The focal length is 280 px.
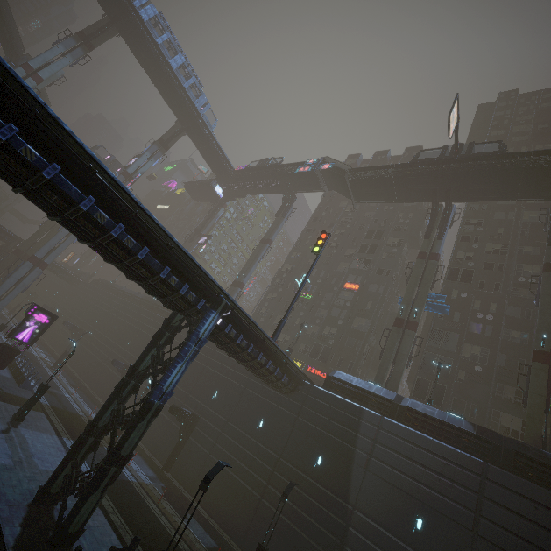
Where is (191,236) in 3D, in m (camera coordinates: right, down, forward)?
(-16.82, -7.90, 56.18)

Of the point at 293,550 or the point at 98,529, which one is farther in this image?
the point at 293,550

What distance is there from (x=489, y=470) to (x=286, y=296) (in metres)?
33.1

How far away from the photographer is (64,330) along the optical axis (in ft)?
159

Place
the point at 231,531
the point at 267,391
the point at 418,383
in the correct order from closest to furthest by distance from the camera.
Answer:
the point at 231,531 → the point at 267,391 → the point at 418,383

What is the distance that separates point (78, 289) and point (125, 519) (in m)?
53.6

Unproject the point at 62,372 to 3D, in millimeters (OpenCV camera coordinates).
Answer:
(-27131, 12400, 35663)

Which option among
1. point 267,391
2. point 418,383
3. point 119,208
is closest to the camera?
point 119,208

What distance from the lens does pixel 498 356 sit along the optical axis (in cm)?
2880

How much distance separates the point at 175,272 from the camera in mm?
13378

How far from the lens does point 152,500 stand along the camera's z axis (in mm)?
18577

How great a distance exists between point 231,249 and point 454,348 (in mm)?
60958

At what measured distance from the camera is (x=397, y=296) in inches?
1750

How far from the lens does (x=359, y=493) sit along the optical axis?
18.2 meters

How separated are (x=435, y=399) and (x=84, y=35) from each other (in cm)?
6254

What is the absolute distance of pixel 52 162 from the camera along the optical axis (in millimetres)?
9369

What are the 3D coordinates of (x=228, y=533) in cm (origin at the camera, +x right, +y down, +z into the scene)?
(-338, 1846, 2000)

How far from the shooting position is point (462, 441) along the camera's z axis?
17.9 metres

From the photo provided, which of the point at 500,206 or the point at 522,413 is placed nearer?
the point at 522,413

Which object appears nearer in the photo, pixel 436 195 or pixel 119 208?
pixel 119 208

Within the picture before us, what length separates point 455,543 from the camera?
49.8 ft

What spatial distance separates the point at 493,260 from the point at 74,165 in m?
42.8

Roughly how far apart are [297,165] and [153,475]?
1687 inches
